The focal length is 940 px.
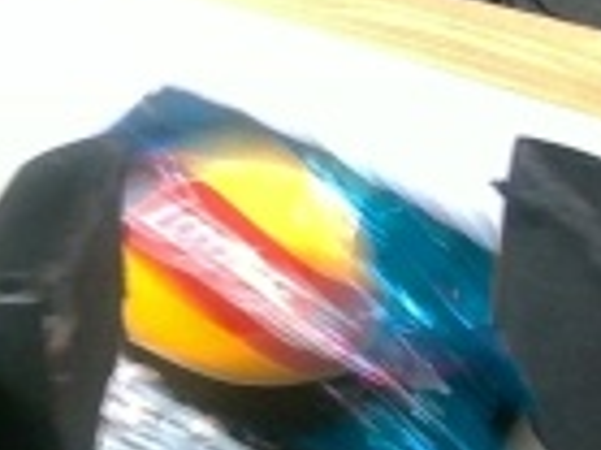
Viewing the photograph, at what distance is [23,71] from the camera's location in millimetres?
396

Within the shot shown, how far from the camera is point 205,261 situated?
7.78 inches

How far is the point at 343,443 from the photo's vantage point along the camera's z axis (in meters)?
0.175

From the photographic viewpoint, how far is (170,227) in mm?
203

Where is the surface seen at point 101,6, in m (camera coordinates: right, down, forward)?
(-0.093, -0.102, 0.428)

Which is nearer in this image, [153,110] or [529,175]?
[529,175]

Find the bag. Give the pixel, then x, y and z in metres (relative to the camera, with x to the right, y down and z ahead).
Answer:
(278, 283), at (-0.005, 0.012, 0.196)

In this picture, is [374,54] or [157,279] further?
[374,54]

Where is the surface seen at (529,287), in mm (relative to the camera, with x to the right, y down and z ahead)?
(23, 6, 97)

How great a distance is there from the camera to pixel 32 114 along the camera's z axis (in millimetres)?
375

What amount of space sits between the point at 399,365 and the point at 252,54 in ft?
0.759

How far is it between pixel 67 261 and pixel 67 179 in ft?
0.057

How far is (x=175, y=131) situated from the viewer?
229mm

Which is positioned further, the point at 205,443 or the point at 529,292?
the point at 205,443

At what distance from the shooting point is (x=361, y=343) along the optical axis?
0.617 feet

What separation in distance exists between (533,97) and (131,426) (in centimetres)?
26.1

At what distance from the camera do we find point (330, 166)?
217mm
